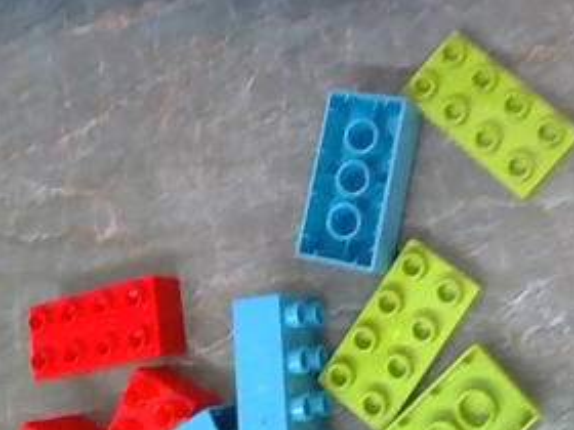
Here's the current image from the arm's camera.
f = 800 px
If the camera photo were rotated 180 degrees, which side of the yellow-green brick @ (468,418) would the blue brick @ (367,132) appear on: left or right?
right

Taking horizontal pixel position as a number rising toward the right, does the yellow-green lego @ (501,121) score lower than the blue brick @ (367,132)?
no

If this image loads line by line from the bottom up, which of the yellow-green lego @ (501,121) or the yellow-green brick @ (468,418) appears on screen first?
the yellow-green brick

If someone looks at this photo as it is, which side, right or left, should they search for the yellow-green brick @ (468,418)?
right

